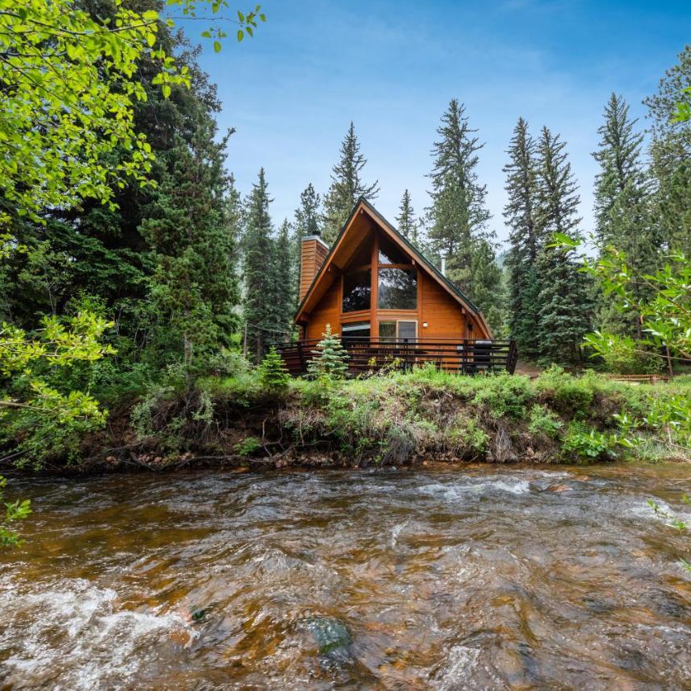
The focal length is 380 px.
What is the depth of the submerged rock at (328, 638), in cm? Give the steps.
Opposite edges: (307, 629), (348, 629)
True size: about 31.2 cm
Apparent size = 348 - 307 = 41 px
Depth = focal length * true size / apparent size = 380 * 31.2 / 41 = 289.2 cm
